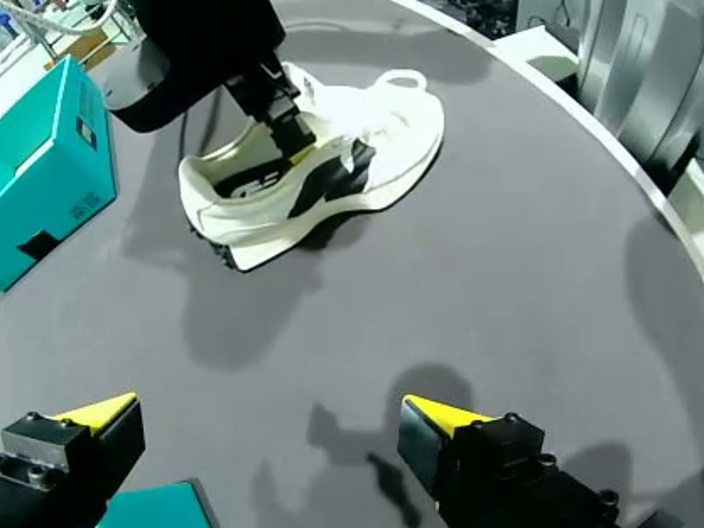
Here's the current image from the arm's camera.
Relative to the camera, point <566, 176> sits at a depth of 14.3 inches.
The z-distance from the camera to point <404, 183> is 14.1 inches.
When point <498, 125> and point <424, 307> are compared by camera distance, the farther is point <498, 125>.
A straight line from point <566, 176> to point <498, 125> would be 4.1 inches long.
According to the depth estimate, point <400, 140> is 13.1 inches from the camera.
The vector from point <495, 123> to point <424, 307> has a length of 10.2 inches.
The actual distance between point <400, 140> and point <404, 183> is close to 1.8 inches.
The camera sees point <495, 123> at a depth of 15.9 inches.
